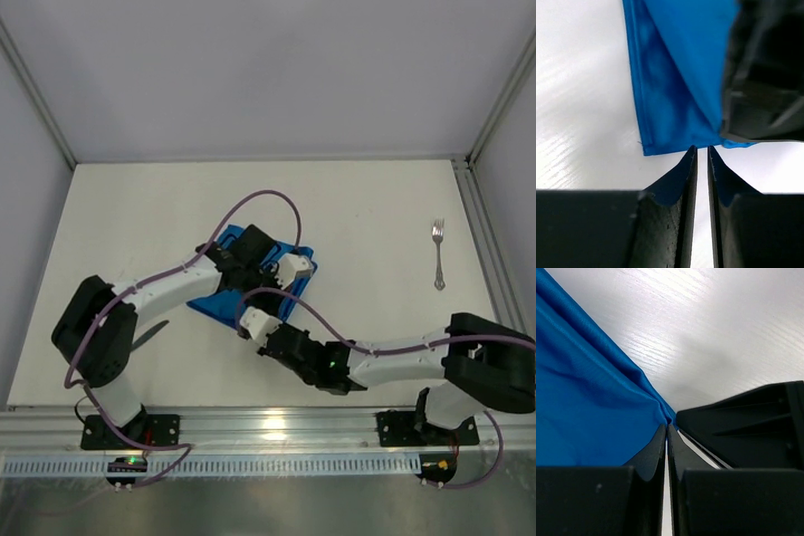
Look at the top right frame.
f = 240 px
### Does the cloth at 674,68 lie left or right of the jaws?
left

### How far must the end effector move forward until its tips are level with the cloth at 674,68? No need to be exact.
7 centimetres

